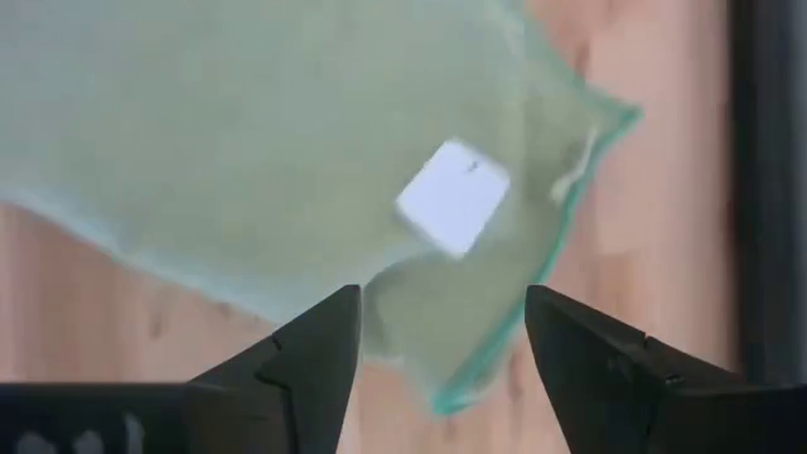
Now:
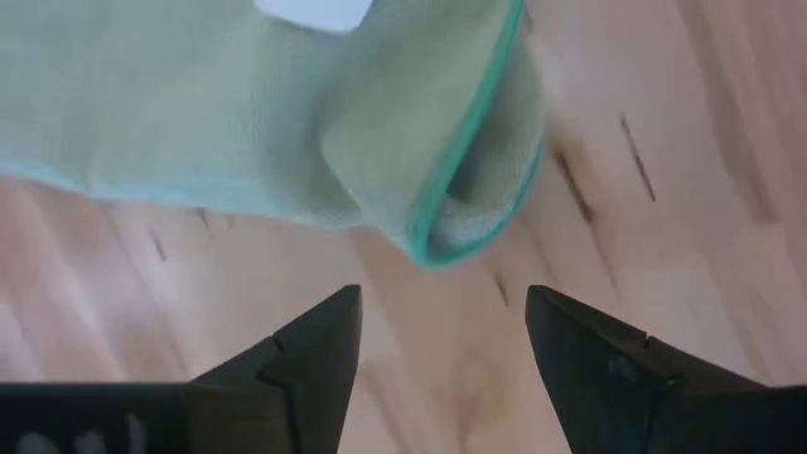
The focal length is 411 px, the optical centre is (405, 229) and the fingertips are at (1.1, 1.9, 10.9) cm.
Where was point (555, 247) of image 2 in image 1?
[489, 420]
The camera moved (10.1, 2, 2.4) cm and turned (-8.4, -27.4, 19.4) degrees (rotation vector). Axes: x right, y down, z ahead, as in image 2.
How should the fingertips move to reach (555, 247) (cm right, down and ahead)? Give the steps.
In image 1: (489, 420)
Lens distortion: small
Without the rotation = (489, 420) rotated by (8.4, 27.4, -19.4) degrees = (791, 310)
Parallax in x = 791 - 555 = 236 px
Pixels from centre = 791 - 405 = 386 px
Depth = (focal length * move right - pixels from centre * move ahead) / parallax = (411 * 10.1 - 386 * 2.4) / 236 = (4151.1 - 926.4) / 236 = 3224.7 / 236 = 13.7 cm
Right of the camera = (x - centre x) * depth / focal length = (555 - 405) * 13.7 / 411 = 5.0 cm
Down from the camera = (y - centre y) * depth / focal length = (247 - 229) * 13.7 / 411 = 0.6 cm
From the fingertips = (right, down, depth) - fingertips = (5.0, 0.6, 13.7) - (1.1, 1.9, 10.9) = (3.9, -1.3, 2.8) cm
Would closing now pinch that exact spot? no
